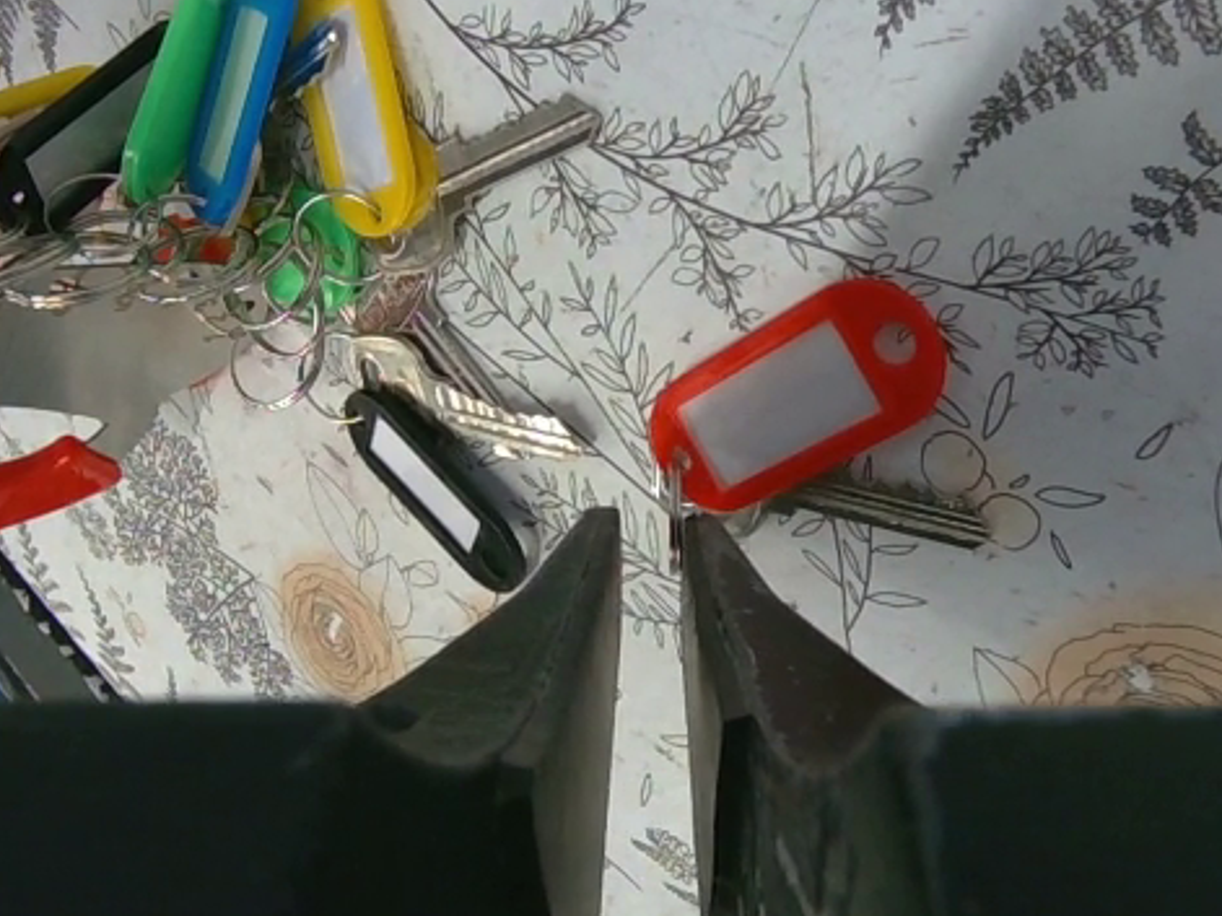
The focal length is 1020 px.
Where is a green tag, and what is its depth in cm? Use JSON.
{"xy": [193, 58], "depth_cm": 16.4}
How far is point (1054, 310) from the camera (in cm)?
12.4
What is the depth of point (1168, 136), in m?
0.111
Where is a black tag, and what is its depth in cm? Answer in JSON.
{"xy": [439, 499], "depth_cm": 18.9}
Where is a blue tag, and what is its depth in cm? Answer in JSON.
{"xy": [258, 58], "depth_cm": 16.4}
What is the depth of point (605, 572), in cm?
11.7
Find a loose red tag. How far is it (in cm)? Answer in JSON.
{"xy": [802, 395], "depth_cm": 14.0}
